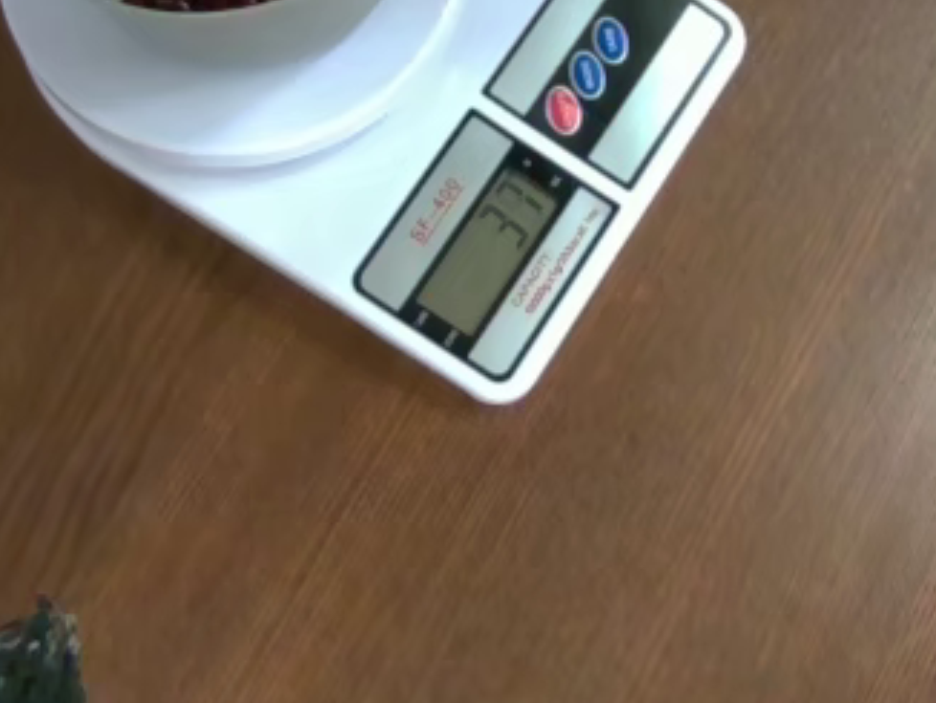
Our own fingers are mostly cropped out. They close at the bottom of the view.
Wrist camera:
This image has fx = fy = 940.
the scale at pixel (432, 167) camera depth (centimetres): 29
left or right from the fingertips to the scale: left
